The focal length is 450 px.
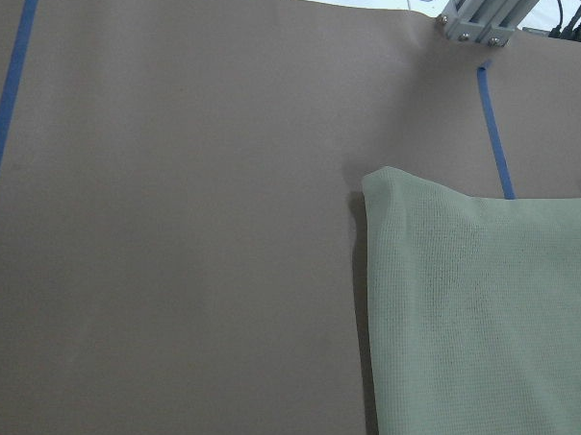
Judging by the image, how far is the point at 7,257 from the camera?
28.1 centimetres

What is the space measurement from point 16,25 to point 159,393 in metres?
0.297

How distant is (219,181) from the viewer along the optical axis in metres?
0.331

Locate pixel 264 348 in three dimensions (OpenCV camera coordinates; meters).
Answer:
(-0.017, 0.085, 0.292)

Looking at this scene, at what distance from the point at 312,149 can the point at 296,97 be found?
50 mm

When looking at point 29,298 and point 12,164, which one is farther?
point 12,164

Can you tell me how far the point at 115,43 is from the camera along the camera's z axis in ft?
1.176

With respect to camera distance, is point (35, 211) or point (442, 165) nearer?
point (35, 211)

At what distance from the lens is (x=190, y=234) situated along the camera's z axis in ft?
1.021

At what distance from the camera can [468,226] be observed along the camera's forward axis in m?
0.350

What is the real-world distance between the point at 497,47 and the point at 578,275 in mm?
238

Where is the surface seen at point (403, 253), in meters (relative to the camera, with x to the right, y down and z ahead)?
(0.083, 0.026, 0.326)

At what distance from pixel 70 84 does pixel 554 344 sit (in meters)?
0.413

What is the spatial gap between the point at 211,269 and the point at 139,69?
6.78 inches

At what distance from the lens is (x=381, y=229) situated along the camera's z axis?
33.0 centimetres

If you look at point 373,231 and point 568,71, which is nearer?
point 373,231

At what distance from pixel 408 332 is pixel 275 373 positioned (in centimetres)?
9.5

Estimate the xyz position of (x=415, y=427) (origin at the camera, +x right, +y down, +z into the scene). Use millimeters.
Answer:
(80, 136, 287)

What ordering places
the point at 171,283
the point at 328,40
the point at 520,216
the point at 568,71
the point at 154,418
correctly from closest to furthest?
the point at 154,418 → the point at 171,283 → the point at 520,216 → the point at 328,40 → the point at 568,71

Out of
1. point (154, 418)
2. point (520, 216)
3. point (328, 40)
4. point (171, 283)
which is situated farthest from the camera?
point (328, 40)

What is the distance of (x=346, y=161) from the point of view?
36.3 cm

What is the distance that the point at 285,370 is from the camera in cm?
28.9

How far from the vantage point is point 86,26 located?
1.177 feet
